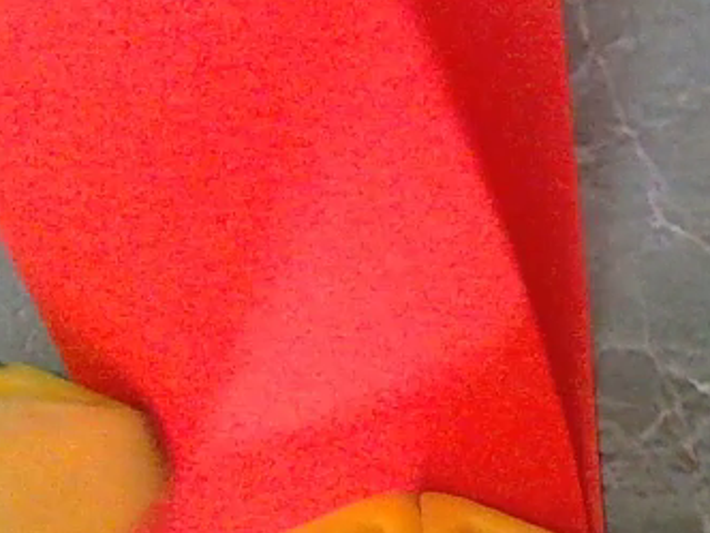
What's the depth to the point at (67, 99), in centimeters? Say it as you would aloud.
Eleven centimetres
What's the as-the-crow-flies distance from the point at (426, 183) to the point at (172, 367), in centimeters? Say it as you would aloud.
Five centimetres
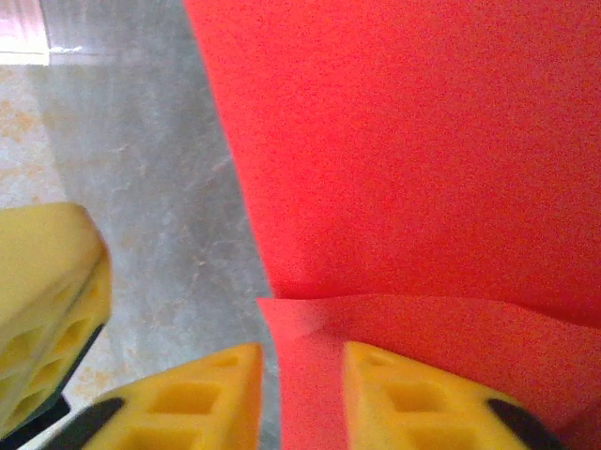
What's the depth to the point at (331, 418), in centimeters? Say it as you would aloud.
Eleven centimetres
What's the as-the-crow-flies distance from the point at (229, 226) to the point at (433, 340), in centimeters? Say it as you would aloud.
Eight centimetres
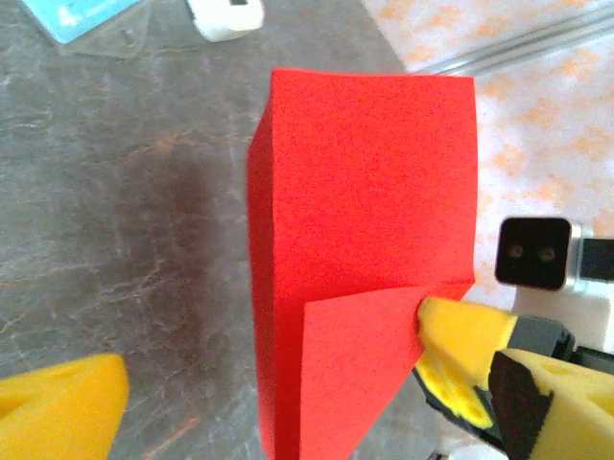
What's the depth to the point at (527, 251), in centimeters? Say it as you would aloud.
Twenty-two centimetres
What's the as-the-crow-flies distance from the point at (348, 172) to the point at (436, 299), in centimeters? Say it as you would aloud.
Seven centimetres
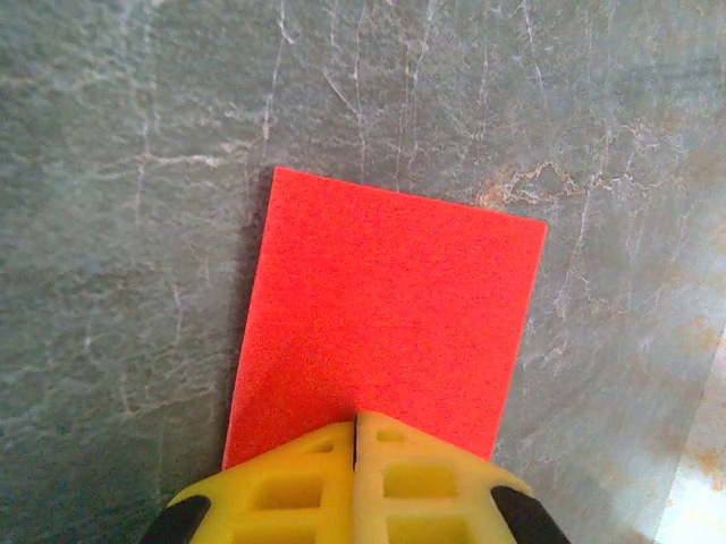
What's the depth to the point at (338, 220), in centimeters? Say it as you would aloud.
Eight centimetres
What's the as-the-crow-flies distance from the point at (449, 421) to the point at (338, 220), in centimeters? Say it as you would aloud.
Six centimetres
